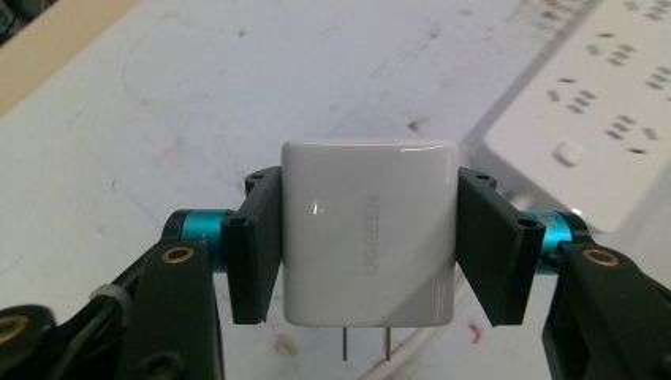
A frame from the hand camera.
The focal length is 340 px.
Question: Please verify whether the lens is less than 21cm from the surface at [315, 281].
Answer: Yes.

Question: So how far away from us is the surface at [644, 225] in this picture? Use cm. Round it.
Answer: ~21cm.

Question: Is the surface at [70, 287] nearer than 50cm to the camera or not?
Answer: Yes.

